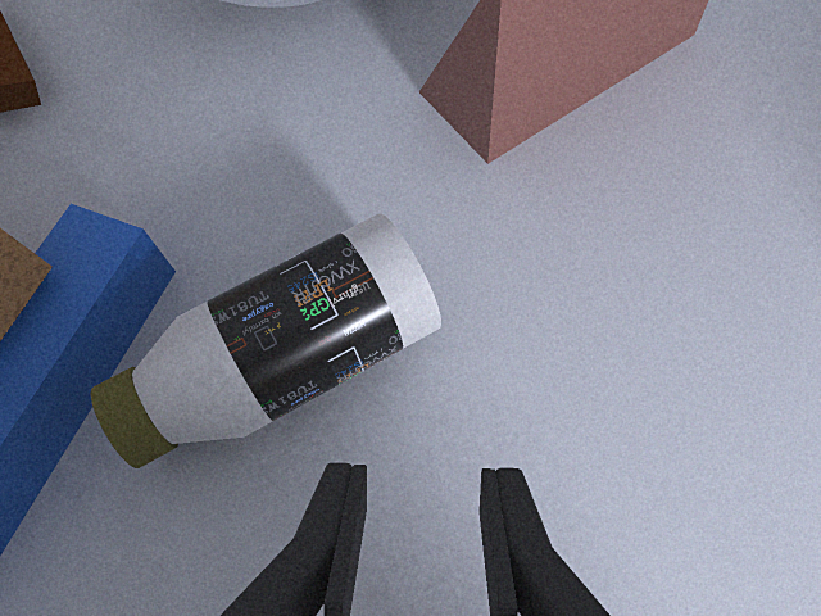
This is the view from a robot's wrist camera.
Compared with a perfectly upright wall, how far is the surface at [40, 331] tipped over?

~90 deg

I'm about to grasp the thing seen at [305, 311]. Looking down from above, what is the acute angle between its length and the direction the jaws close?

~32 deg

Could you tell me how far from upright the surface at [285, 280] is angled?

~71 deg

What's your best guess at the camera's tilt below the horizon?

~64 deg

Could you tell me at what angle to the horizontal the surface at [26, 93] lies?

~90 deg

